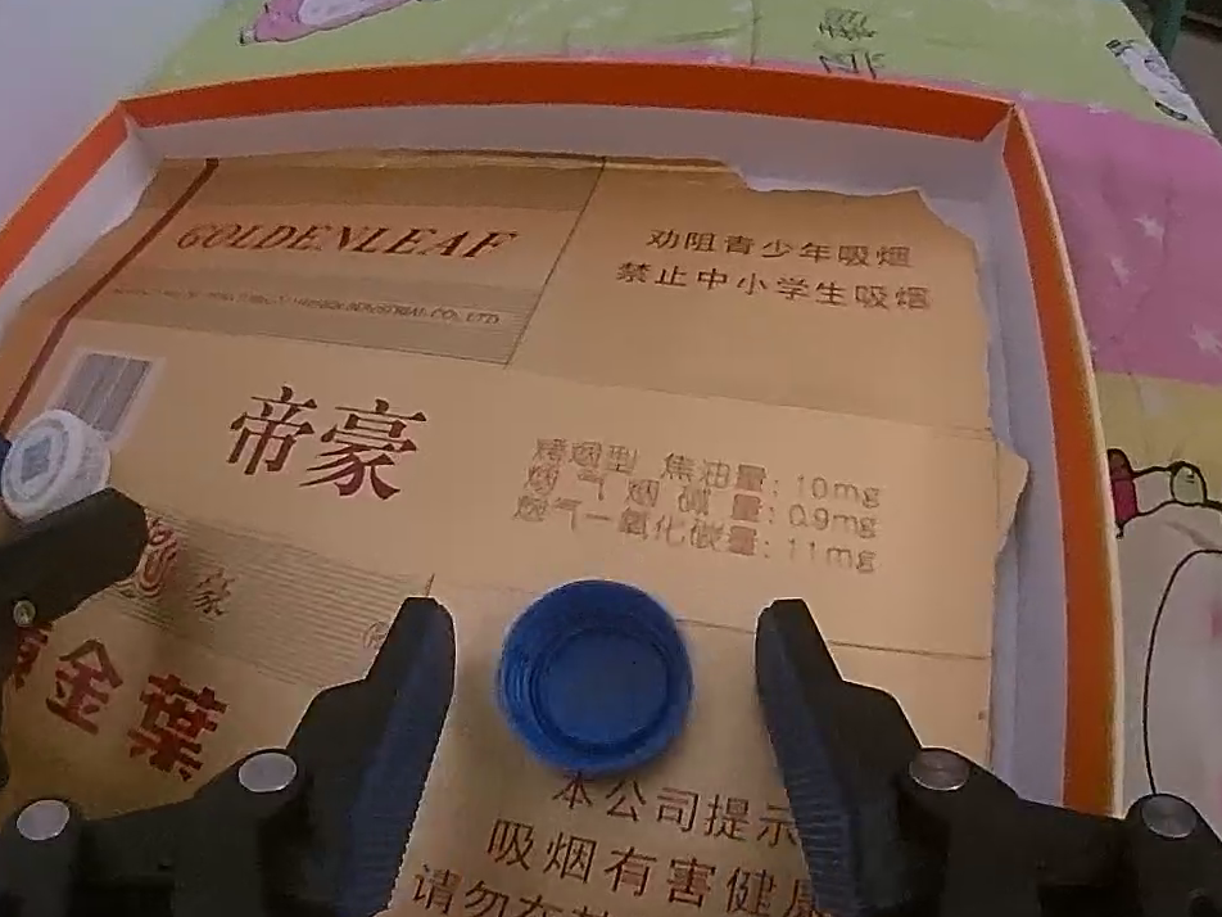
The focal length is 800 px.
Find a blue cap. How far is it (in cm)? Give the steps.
Pixel: (593, 672)
Edge pixels: (502, 708), (684, 647)
Apparent span = √((684 - 502)² + (708 - 647)²) = 192 px
Real span ≈ 3.0 cm
Depth = focal length × real span / apparent span = 800 × 3.0 / 192 = 12.5 cm
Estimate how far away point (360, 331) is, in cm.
18.3
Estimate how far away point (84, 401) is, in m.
0.18
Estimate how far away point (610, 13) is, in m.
0.29
